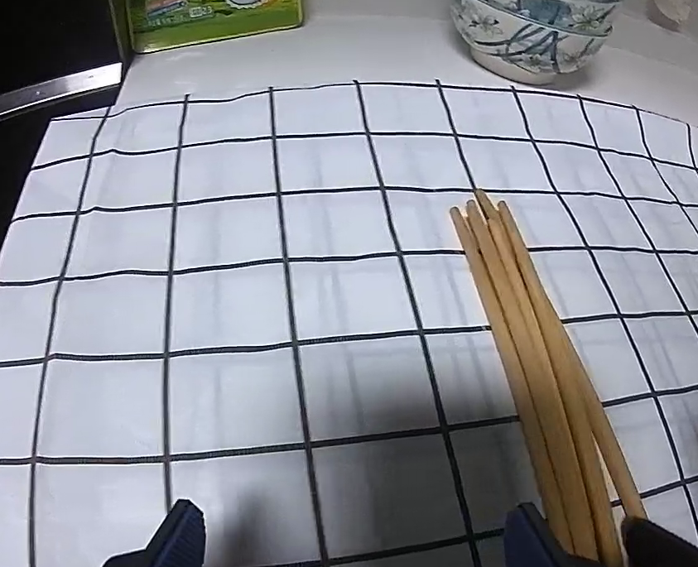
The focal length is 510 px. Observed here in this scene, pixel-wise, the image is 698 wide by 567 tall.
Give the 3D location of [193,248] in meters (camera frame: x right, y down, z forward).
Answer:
(-0.064, -0.016, 0.204)

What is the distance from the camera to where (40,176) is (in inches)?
8.62

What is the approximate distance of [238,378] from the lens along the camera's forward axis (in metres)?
0.170

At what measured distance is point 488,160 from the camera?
255 mm

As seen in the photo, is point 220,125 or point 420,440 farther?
point 220,125

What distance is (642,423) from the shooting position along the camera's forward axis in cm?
17.0

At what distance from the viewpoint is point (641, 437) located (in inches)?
6.55

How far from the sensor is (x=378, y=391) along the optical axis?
6.77 inches

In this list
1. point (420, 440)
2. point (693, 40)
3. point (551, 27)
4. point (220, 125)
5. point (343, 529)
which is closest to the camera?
point (343, 529)

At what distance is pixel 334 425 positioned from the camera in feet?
0.534

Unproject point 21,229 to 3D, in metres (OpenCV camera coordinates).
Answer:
(-0.149, -0.031, 0.197)

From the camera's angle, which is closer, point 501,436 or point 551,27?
point 501,436

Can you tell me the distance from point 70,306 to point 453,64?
289 millimetres

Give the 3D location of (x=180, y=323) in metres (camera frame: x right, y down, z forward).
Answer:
(-0.063, 0.013, 0.182)

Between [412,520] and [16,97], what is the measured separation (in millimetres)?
363

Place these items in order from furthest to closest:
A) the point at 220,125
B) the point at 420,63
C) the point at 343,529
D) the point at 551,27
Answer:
1. the point at 420,63
2. the point at 551,27
3. the point at 220,125
4. the point at 343,529

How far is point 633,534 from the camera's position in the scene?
0.439 feet

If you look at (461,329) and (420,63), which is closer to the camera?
(461,329)

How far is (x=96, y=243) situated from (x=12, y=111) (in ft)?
0.622

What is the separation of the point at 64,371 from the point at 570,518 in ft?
0.606

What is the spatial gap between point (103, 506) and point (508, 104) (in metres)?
0.283

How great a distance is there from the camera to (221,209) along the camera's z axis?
21.7 centimetres

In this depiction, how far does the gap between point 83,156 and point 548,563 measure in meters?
0.257
